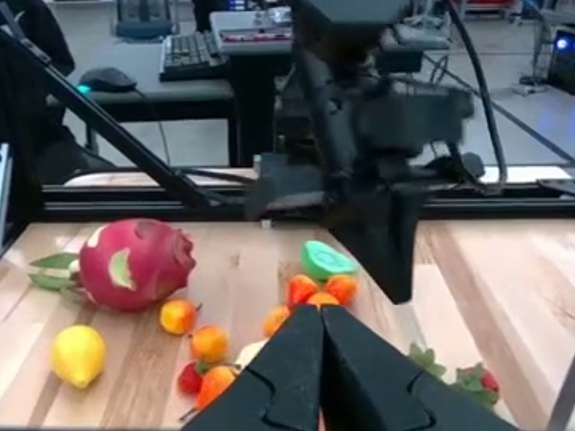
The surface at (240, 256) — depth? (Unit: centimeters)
59.5 cm

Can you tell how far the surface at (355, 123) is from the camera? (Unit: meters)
0.338 m

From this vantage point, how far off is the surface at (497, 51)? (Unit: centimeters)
572.3 cm

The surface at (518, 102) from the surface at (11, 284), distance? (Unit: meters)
4.518 m

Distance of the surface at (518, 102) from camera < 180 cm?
no

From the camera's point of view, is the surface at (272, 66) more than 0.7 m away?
yes

